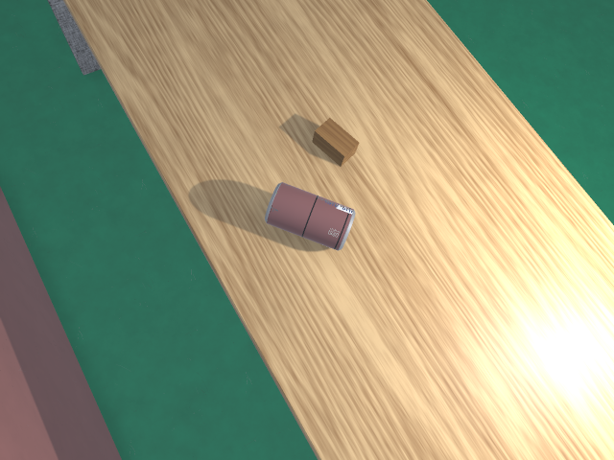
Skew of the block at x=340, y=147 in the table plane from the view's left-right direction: 43 deg
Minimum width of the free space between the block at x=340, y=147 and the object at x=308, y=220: 8.4 centimetres
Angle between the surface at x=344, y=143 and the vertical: 90 deg
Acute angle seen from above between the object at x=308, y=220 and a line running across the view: 20 deg
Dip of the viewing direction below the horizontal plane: 68 deg
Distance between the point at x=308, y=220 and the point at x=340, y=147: 15.2 centimetres
